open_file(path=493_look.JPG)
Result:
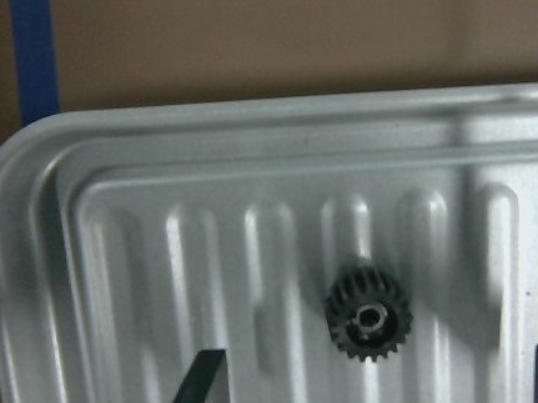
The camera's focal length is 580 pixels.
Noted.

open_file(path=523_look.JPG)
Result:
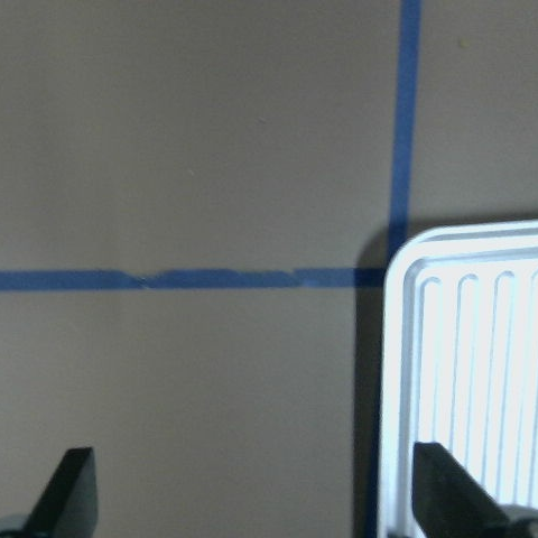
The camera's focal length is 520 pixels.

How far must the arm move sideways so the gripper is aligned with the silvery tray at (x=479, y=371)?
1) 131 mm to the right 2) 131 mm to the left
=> 1
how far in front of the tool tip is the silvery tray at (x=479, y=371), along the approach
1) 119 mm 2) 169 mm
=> 1
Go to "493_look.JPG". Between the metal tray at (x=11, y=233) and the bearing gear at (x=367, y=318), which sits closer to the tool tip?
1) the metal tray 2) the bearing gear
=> 2
